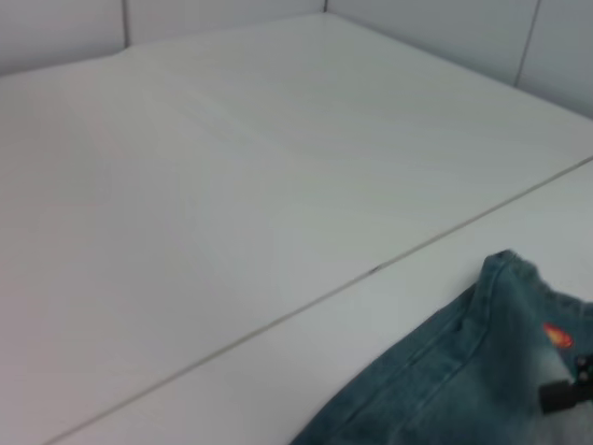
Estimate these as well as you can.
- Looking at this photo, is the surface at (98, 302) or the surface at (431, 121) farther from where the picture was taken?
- the surface at (431, 121)
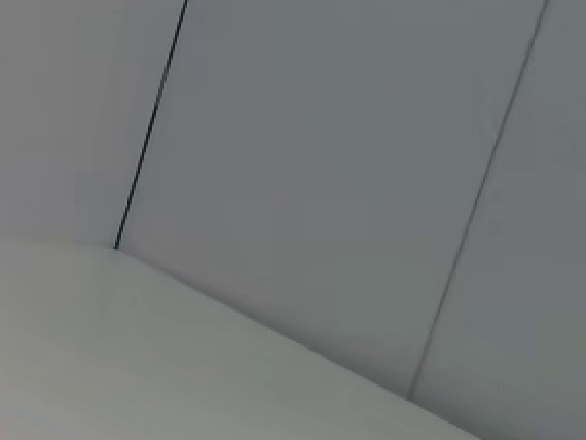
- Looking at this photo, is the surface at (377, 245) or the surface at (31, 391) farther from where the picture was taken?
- the surface at (377, 245)
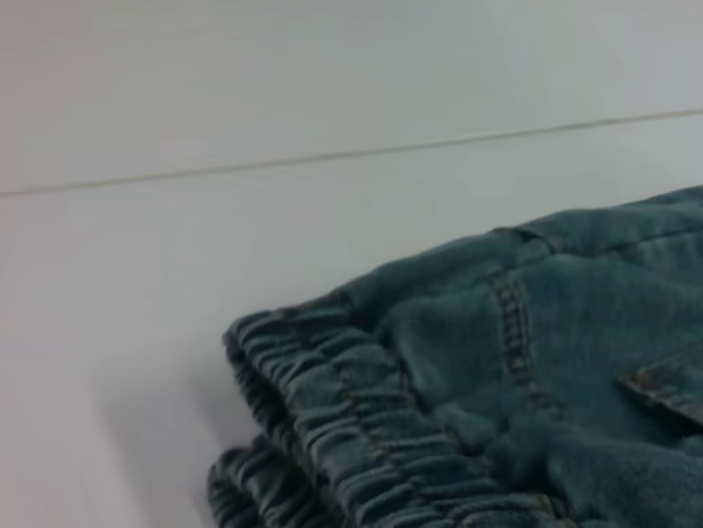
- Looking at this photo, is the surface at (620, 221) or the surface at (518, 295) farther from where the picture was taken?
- the surface at (620, 221)
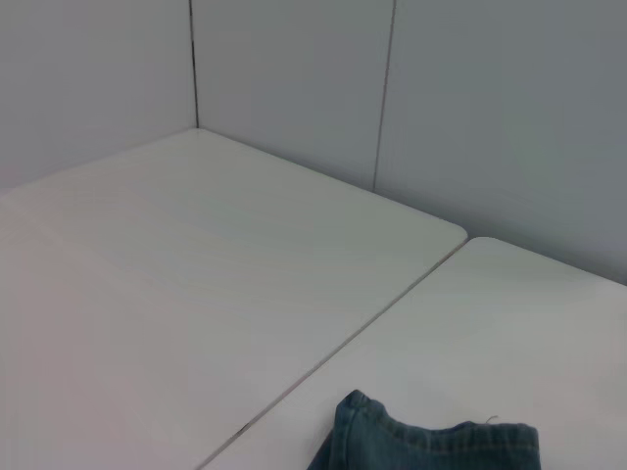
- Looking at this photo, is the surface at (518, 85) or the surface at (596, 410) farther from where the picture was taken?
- the surface at (518, 85)
